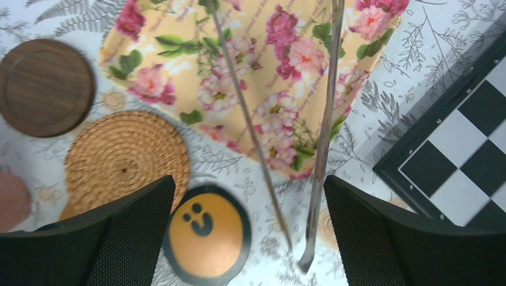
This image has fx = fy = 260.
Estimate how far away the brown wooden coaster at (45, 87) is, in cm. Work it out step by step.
True size ≈ 8.9 cm
Edge pixels: (48, 39), (48, 137)
Apparent size = 137 - 39 = 98 px
Depth = focal length × true size / apparent size = 260 × 8.9 / 98 = 23.6 cm
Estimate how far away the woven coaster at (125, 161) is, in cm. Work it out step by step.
True size ≈ 10.5 cm
Edge pixels: (65, 168), (188, 156)
Apparent size = √((188 - 65)² + (168 - 156)²) = 124 px
Depth = focal length × true size / apparent size = 260 × 10.5 / 124 = 22.0 cm
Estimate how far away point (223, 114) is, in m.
0.230
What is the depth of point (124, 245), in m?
0.088
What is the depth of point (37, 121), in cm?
22.7
